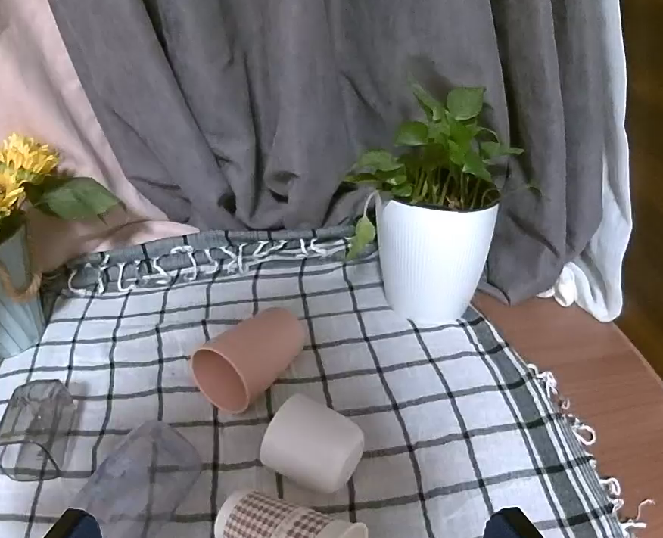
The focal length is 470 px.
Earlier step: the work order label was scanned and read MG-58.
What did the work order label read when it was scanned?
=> MG-58
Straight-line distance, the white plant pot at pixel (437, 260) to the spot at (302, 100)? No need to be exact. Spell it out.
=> twenty-four centimetres
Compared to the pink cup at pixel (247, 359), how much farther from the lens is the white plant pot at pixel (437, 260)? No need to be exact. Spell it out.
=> nine centimetres
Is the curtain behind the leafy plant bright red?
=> No, the curtain behind the leafy plant is grey.
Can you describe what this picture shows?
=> Several cups lie on their sides on a checked cloth with fringed edges, with a leafy potted plant, yellow flowers and draped curtains behind them.
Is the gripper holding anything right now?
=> No, the gripper isn't holding anything.
